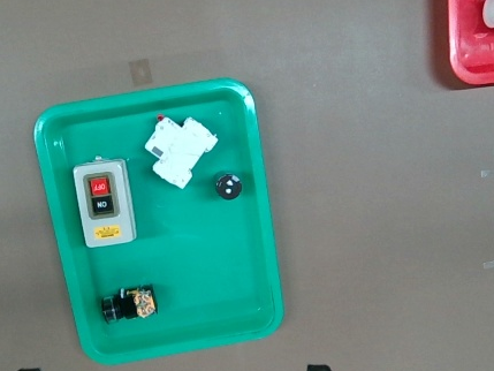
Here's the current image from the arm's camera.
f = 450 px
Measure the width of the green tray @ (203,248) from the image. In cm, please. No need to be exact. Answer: 26 cm
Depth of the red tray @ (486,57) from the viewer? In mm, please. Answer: 558 mm
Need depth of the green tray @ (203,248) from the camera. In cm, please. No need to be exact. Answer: 58 cm
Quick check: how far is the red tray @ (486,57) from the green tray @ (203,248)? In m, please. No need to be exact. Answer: 0.43 m
